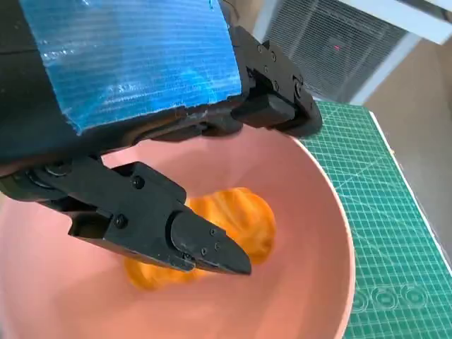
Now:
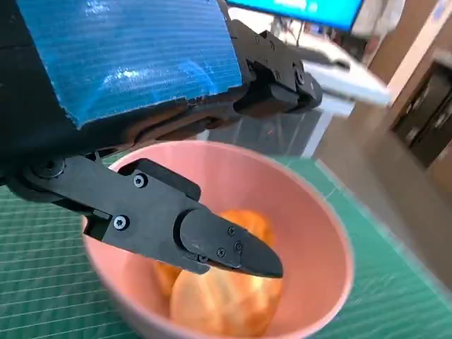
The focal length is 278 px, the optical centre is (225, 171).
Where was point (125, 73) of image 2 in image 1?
moved
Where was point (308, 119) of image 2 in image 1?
[388, 38]
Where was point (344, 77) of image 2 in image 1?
out of view
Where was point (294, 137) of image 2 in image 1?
[362, 61]
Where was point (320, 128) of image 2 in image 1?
[399, 55]
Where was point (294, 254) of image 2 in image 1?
[288, 256]
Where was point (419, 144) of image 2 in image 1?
out of view
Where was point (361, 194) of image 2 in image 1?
[424, 139]
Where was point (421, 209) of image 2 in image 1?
out of view
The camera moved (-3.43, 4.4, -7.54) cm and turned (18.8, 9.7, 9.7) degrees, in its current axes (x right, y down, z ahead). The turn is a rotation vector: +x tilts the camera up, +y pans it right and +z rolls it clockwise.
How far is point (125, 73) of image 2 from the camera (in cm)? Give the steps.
Same point in image 1: it moved, so can't triangulate
Depth ≈ 5.6 cm
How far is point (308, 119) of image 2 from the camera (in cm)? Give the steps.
Same point in image 1: (388, 38)
Lens distortion: small
Corrected for the turn = (388, 38) rotated by (-18.8, -9.7, -9.7) degrees = (304, 126)
Parallax in y = 126 - 119 = 7 px, too small to triangulate
Depth ≈ 119.0 cm
